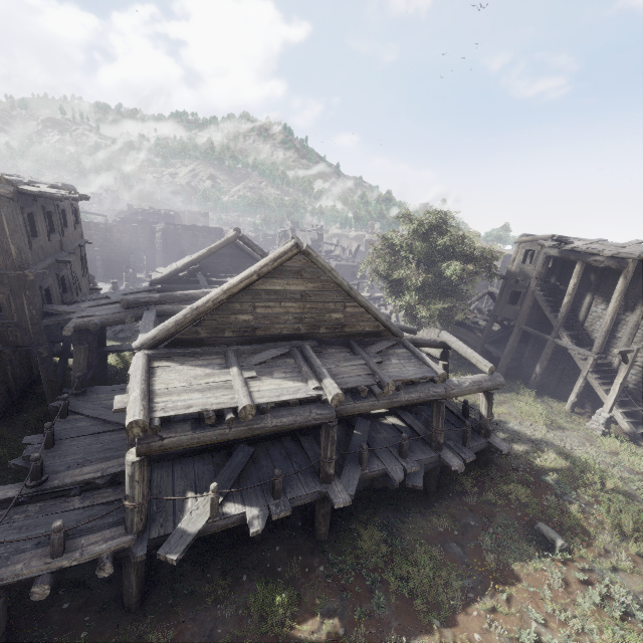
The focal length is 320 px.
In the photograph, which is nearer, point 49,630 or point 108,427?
point 49,630

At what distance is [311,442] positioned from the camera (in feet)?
33.4

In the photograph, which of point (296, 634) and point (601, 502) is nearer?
point (296, 634)

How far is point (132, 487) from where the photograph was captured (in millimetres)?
6617

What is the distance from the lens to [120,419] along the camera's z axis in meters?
10.3

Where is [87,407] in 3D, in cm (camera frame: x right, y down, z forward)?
(-791, 291, 1089)

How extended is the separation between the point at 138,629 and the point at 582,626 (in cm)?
952

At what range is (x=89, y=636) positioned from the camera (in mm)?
6605

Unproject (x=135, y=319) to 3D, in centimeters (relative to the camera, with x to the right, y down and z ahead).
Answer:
(-695, -6, 1199)

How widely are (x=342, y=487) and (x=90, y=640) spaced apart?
600 cm

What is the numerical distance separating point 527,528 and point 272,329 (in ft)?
31.4

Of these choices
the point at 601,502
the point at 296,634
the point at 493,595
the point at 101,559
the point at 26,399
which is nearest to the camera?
the point at 101,559

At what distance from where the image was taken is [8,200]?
10.3 meters

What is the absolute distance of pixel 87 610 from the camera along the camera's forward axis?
705cm

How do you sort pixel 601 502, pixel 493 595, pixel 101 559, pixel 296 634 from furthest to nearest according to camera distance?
pixel 601 502 → pixel 493 595 → pixel 296 634 → pixel 101 559

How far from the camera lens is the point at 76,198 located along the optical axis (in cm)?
1241

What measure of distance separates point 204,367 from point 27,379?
529 inches

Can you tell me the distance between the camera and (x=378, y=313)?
1121 centimetres

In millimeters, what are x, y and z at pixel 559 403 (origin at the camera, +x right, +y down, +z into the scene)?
(14493, 4994, 19609)

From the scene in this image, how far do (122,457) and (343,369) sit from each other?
661 cm

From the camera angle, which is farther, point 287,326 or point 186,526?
point 287,326

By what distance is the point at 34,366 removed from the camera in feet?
54.2

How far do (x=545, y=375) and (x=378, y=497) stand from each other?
706 inches
